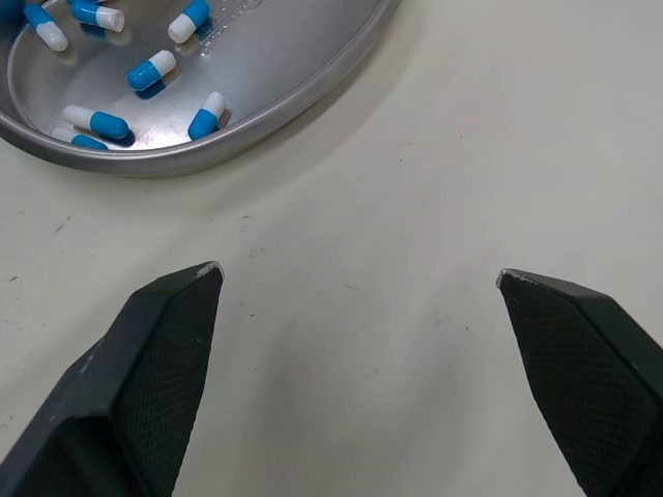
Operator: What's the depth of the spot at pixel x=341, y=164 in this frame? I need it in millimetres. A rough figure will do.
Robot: Roughly 150 mm.
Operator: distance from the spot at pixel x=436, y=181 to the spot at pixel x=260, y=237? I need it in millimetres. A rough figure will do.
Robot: It's about 69 mm.
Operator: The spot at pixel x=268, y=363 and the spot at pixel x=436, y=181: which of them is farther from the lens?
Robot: The spot at pixel x=436, y=181 is farther.
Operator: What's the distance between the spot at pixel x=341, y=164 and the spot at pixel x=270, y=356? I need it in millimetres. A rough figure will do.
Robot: Roughly 73 mm.
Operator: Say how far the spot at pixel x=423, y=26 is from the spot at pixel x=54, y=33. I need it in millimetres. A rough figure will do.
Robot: About 145 mm, straight-line.
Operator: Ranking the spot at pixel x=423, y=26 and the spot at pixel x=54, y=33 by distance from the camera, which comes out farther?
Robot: The spot at pixel x=423, y=26, I'd say.
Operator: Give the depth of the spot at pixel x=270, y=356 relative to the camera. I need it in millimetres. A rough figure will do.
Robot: The camera is 127 mm from the spot at pixel x=270, y=356.
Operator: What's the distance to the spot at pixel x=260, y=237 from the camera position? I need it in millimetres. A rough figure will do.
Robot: Looks like 140 mm.
